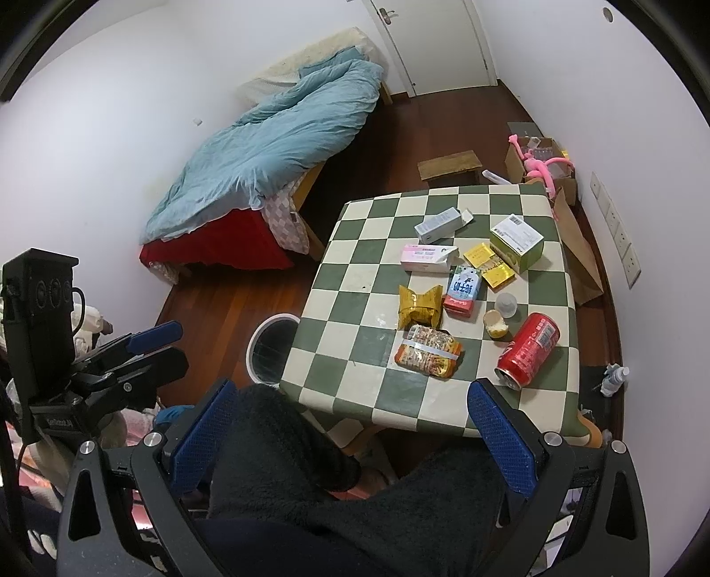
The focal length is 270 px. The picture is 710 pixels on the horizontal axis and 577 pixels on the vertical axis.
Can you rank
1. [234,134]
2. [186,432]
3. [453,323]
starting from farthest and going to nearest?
1. [234,134]
2. [453,323]
3. [186,432]

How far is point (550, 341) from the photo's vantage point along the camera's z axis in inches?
12.82

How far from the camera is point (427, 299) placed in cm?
47.4

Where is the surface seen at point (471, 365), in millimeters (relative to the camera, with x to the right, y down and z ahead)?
(196, 105, 417)

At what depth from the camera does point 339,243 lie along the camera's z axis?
2.306 ft

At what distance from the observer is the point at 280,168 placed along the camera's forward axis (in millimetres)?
910

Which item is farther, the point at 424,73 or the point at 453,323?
the point at 424,73

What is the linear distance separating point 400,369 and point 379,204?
45.9cm

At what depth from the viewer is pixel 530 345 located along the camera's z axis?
32.8 centimetres

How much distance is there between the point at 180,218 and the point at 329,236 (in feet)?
2.781

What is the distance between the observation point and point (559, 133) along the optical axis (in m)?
0.828

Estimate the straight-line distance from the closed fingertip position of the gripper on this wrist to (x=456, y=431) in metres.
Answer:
0.341

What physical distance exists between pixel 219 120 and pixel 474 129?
244.4 cm

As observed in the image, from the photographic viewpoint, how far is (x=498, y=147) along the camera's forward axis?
50.67 inches

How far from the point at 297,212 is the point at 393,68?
2.160 m

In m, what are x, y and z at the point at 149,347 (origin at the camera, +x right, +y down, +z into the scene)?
(-0.182, 0.041, 0.193)

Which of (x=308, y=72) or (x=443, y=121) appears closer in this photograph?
(x=443, y=121)

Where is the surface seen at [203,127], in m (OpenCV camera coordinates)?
(-1.487, -1.735, 2.021)

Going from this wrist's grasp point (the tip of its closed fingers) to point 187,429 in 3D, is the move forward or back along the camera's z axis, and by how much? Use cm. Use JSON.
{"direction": "back", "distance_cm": 2.9}

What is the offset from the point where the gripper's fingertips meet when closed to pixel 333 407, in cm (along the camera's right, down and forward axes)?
(-3.8, 16.1, 35.5)

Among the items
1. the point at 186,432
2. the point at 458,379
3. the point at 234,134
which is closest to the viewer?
the point at 186,432

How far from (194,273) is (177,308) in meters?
0.322

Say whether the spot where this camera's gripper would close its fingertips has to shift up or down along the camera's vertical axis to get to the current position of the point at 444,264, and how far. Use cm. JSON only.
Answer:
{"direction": "up", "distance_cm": 10.9}

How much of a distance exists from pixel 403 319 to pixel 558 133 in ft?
4.221

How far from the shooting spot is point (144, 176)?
1579 millimetres

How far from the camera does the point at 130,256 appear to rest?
1574mm

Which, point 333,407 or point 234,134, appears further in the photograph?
point 234,134
